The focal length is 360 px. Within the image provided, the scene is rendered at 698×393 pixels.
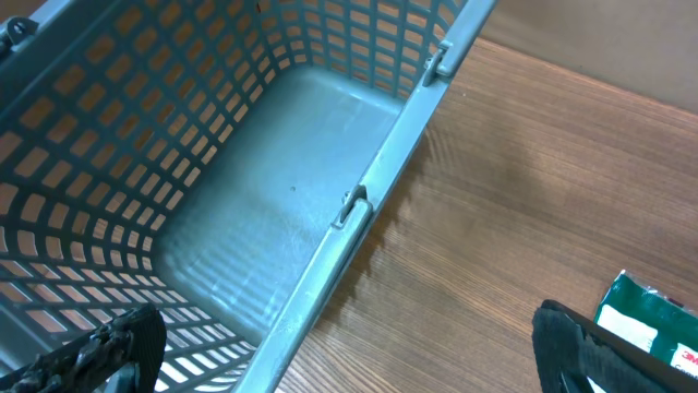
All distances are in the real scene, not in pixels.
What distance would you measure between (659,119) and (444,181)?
0.31 metres

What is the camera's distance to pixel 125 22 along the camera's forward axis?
0.31 m

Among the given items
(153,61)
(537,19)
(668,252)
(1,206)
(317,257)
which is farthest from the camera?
(537,19)

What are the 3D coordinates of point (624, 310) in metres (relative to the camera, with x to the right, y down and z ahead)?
(0.306, 0.126, 0.391)

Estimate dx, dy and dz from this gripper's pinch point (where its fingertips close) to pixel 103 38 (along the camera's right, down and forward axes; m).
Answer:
(-0.209, -0.168, 0.202)

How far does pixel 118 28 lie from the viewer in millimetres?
305

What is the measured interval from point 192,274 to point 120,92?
0.22 m

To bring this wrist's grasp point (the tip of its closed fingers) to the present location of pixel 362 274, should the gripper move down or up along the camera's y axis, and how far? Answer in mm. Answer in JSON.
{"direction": "down", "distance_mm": 63}

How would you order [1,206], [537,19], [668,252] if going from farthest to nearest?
1. [537,19]
2. [668,252]
3. [1,206]

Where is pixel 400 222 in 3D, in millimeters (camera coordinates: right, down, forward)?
(66, 32, 464)

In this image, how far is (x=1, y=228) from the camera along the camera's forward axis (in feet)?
0.92

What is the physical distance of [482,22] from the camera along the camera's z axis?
0.24 m

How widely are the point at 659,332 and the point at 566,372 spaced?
1.370 feet

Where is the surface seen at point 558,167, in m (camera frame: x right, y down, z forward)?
(0.279, -0.040, 0.471)

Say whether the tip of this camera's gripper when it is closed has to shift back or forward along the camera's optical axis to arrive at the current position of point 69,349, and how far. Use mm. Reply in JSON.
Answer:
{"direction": "back", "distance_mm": 33}

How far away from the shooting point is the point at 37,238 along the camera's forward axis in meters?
0.31

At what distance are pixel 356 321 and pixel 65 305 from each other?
28.2cm

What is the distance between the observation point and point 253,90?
48.8 cm

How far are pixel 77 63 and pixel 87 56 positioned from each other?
0.033 feet

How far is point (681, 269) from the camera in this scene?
412 millimetres

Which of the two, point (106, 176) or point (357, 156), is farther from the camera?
point (357, 156)

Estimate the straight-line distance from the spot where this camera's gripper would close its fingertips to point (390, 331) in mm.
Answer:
349

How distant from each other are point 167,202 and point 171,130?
0.307ft

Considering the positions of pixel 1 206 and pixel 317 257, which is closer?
pixel 317 257

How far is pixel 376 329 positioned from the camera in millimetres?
420

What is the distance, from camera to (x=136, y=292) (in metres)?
0.36

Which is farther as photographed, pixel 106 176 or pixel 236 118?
pixel 236 118
